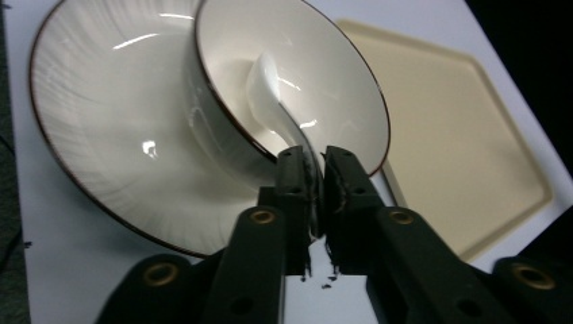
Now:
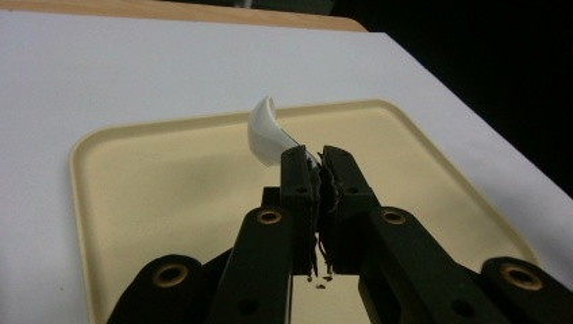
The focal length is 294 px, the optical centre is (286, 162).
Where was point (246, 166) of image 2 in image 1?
[410, 79]
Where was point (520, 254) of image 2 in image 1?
[541, 186]
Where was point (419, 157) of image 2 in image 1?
[491, 108]
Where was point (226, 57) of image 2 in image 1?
out of view
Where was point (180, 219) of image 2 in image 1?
[389, 102]
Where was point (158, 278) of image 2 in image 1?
on the gripper
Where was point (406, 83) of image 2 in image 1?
[478, 49]
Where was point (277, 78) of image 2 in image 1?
[409, 16]
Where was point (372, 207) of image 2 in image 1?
on the gripper
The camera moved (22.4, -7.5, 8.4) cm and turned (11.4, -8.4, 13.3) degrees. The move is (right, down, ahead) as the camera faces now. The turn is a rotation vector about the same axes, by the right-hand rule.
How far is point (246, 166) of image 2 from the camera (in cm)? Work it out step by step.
Match in image 1: (410, 79)
Lens distortion: small
Corrected for the turn = (410, 79) rotated by (-11.4, 8.4, -13.3) degrees = (440, 104)
Parallax in x = 440 − 246 = 194 px
Pixels from centre = 440 − 286 = 154 px
Depth = (focal length × move right − pixels from centre × move ahead) / parallax = (294 × 22.4 − 154 × 8.4) / 194 = (6585.6 − 1293.6) / 194 = 5292 / 194 = 27.3 cm
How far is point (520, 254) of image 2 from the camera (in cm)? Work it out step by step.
Match in image 1: (541, 186)
Lens distortion: small
Corrected for the turn = (541, 186) rotated by (-11.4, 8.4, -13.3) degrees = (639, 178)
Parallax in x = 639 − 520 = 119 px
Pixels from centre = 639 − 286 = 353 px
Depth = (focal length × move right − pixels from centre × move ahead) / parallax = (294 × 22.4 − 353 × 8.4) / 119 = (6585.6 − 2965.2) / 119 = 3620.4 / 119 = 30.4 cm
